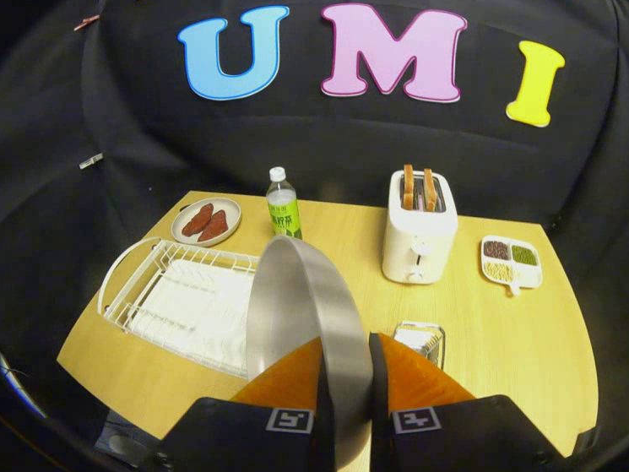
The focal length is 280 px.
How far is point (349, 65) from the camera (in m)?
0.539
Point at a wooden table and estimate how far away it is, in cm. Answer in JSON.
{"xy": [518, 343], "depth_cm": 38.9}
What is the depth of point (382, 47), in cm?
50.4
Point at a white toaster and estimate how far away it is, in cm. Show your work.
Location: (419, 229)
Edges: (387, 221), (457, 230)
Apparent size = √((457 − 387)² + (230 − 221)²) = 71 px
Actual size ≈ 11.6 cm
Distance from the camera = focal length × actual size ÷ apparent size = 280 × 11.6 ÷ 71 = 45.7 cm
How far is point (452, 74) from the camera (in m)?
0.534
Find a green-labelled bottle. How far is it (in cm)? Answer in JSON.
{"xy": [283, 204], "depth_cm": 49.4}
